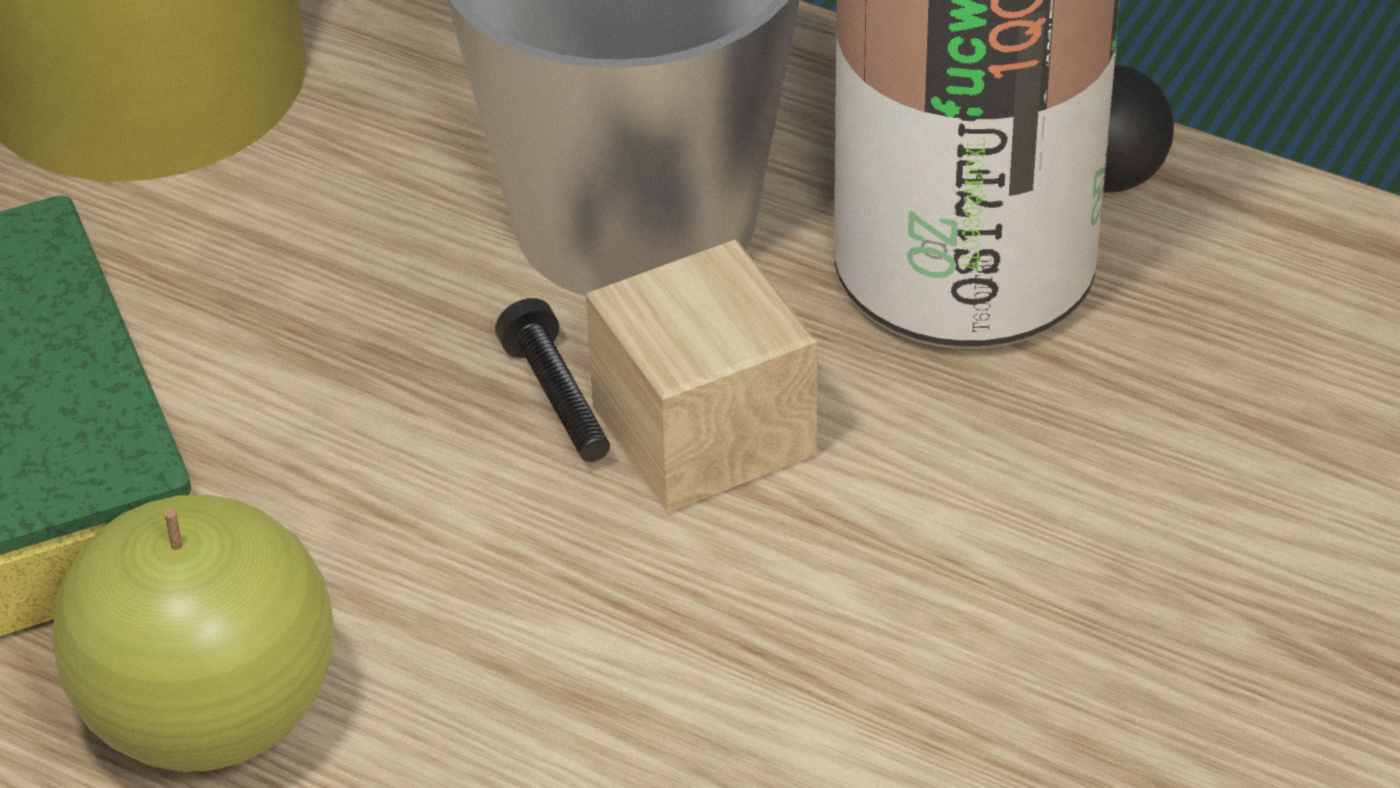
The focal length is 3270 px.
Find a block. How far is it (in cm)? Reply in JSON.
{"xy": [703, 374], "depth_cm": 74.6}
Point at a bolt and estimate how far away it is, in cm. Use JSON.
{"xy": [535, 343], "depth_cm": 79.6}
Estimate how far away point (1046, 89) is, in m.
0.747
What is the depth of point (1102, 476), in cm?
77.6
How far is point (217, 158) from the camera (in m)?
0.862
